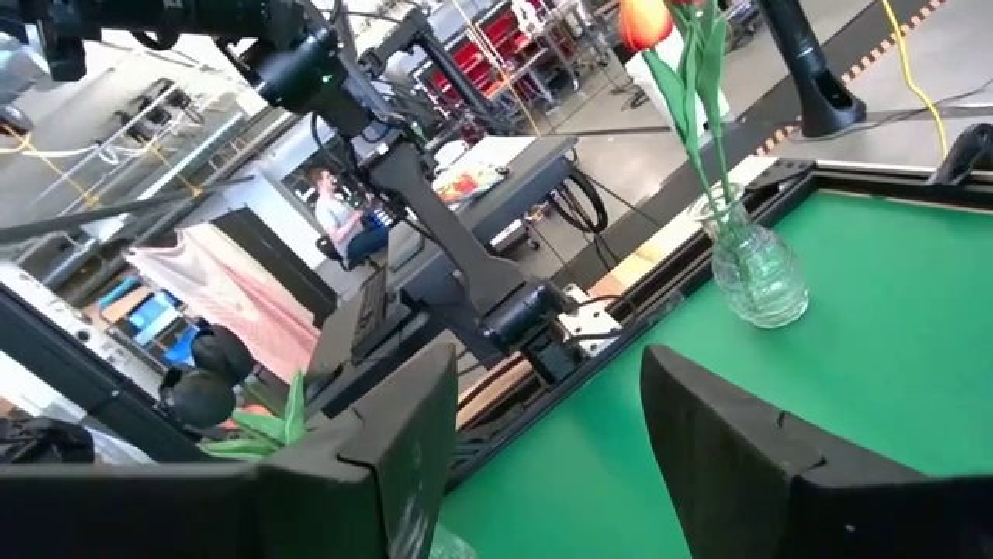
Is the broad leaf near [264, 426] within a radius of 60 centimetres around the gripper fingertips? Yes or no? yes
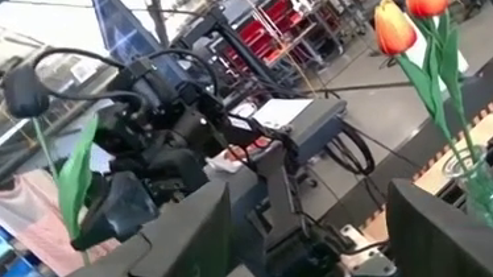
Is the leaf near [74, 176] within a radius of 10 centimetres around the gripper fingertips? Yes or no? no
